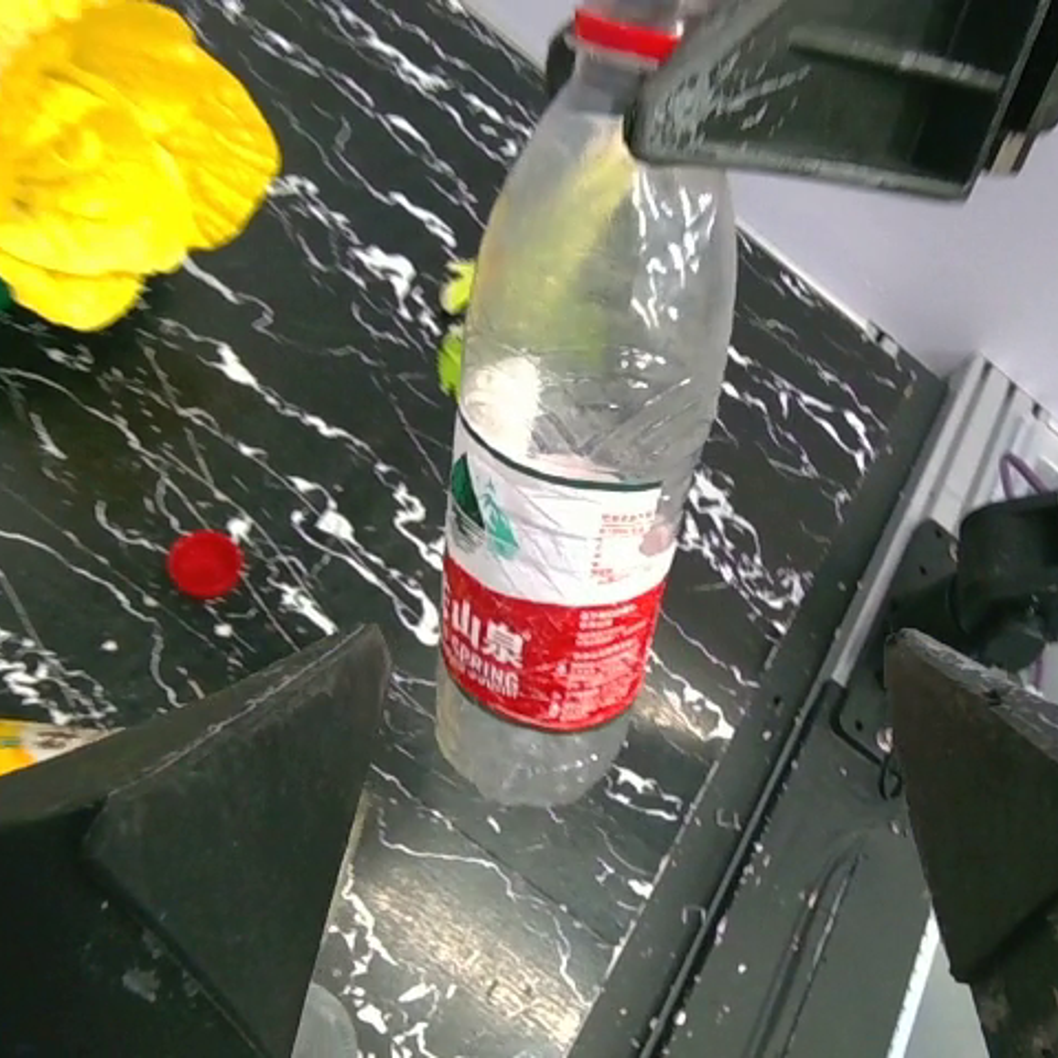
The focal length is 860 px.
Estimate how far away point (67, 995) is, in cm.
6.9
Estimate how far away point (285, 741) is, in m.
0.109
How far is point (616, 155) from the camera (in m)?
0.167
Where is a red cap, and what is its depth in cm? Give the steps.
Location: (203, 560)
Opposite edges: (206, 532), (206, 598)
Span in the image = 598 - 532 = 66 px
Physical span ~ 3.3 cm
Distance = focal length * physical span / span in the image = 860 * 3.3 / 66 = 43.0 cm
